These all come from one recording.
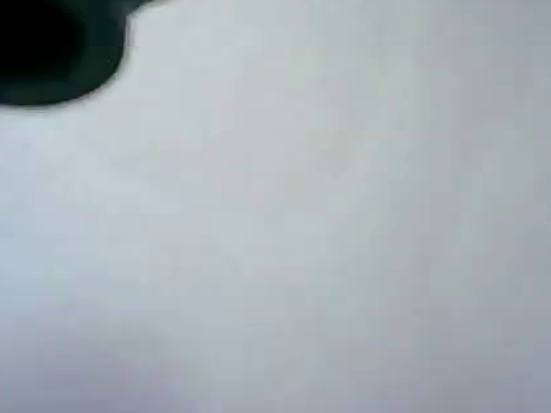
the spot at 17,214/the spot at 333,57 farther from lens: The spot at 17,214
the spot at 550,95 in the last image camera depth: 18.3 cm
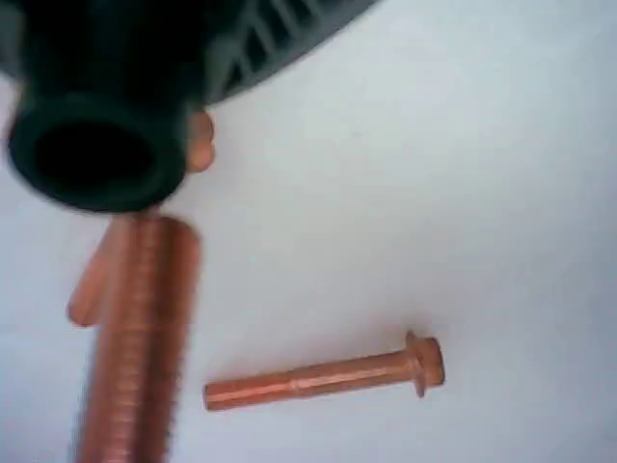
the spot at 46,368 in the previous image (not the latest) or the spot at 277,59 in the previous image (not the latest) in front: The spot at 277,59 in the previous image (not the latest)
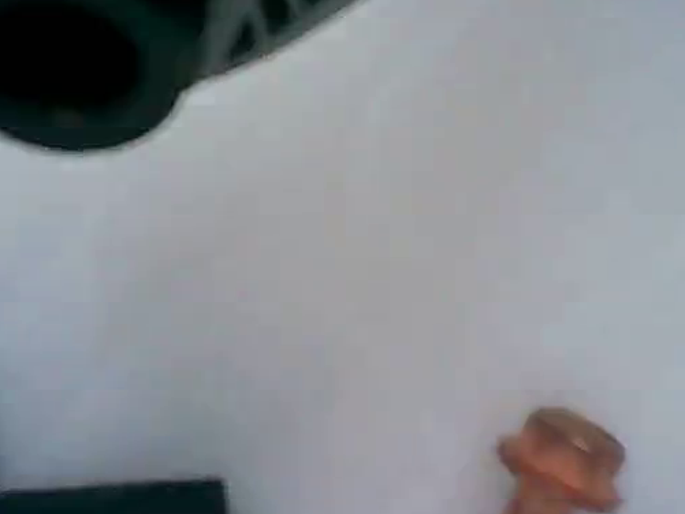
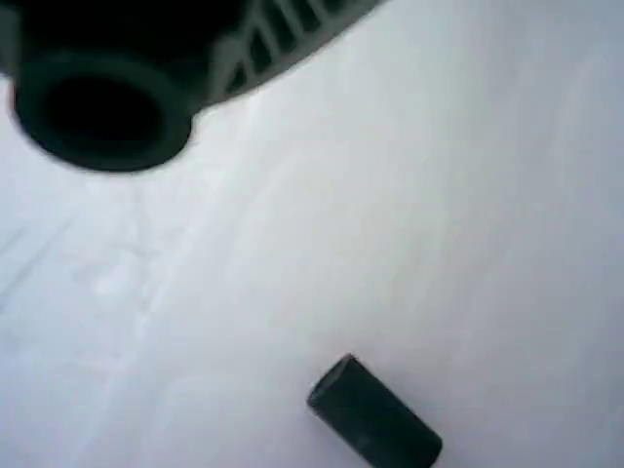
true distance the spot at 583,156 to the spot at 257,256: 21.9 cm
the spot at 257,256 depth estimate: 28.0 cm
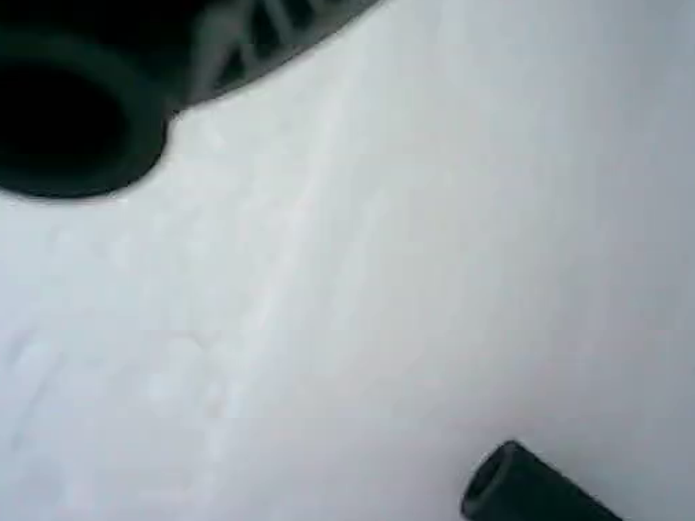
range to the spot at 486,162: 22.1 cm
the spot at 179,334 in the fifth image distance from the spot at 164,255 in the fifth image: 2.8 cm
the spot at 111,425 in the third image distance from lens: 21.0 cm
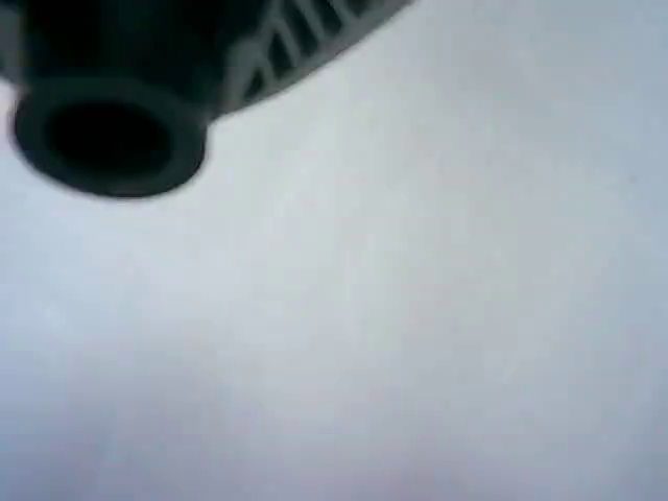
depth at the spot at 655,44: 15.9 cm
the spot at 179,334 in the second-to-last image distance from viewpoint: 21.4 cm
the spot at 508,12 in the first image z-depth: 17.2 cm
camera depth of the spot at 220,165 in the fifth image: 21.5 cm
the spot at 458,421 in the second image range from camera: 19.4 cm
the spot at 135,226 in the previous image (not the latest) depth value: 21.3 cm
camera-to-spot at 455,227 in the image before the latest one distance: 22.1 cm
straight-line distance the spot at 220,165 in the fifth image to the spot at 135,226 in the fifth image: 3.6 cm
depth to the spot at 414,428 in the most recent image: 22.6 cm
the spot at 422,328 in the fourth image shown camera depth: 28.5 cm
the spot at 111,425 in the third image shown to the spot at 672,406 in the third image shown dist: 20.3 cm
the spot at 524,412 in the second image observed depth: 19.2 cm
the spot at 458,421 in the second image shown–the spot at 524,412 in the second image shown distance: 2.9 cm
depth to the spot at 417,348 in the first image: 22.7 cm
